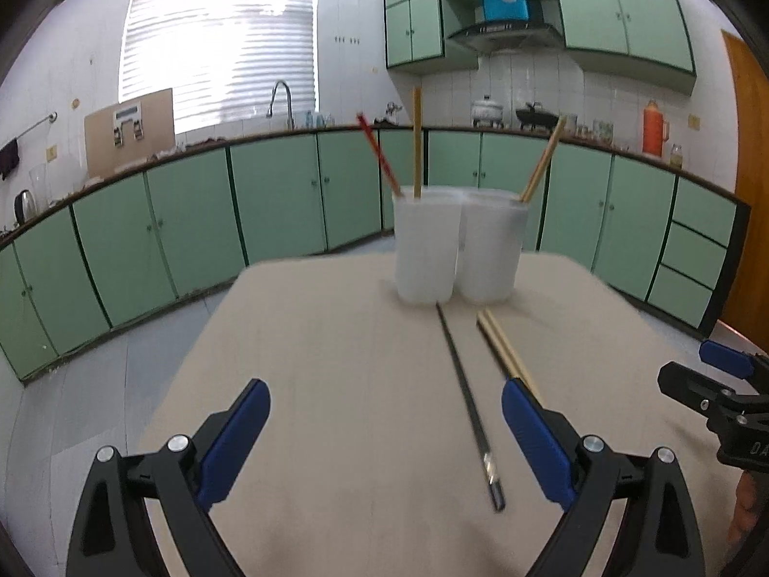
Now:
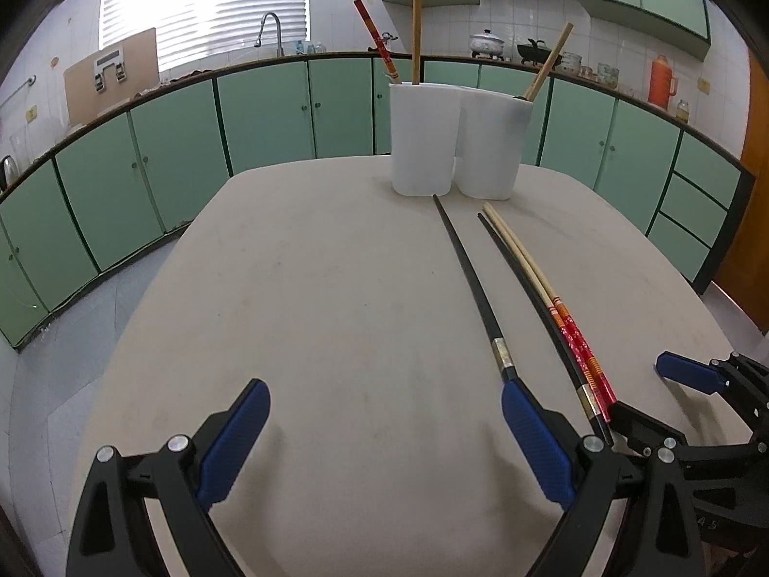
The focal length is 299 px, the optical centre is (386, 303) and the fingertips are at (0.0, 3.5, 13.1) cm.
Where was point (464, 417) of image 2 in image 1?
[453, 518]
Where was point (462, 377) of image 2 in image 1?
[453, 488]
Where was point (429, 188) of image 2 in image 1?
[431, 296]
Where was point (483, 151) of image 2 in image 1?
[483, 258]
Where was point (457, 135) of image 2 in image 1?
[459, 244]
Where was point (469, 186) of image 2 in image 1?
[470, 290]
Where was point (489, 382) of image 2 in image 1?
[477, 490]
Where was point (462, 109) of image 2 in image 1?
[462, 218]
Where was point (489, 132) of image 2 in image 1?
[489, 240]
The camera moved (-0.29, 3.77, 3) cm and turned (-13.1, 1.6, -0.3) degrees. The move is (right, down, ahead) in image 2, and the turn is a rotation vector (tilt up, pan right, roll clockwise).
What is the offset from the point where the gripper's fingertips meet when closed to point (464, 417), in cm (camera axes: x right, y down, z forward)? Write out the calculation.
Same point in image 1: (453, 518)
Lens distortion: too large to triangulate
Depth ≈ 13.2 cm
Right of the camera ≈ 3.7 cm
Down from the camera ≈ 5.5 cm
From the fingertips = (right, down, depth) − fingertips = (3.7, 5.5, 13.2) − (0.0, 3.5, 13.1) = (3.7, 2.0, 0.1) cm
Between the fingers? no
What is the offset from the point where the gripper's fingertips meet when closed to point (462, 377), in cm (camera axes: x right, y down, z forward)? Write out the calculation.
Same point in image 1: (453, 488)
Lens distortion: too large to triangulate
Depth ≈ 14.8 cm
Right of the camera ≈ 3.9 cm
Down from the camera ≈ 3.9 cm
From the fingertips = (right, down, depth) − fingertips = (3.9, 3.9, 14.8) − (0.0, 3.5, 13.1) = (3.9, 0.4, 1.7) cm
Between the fingers? no
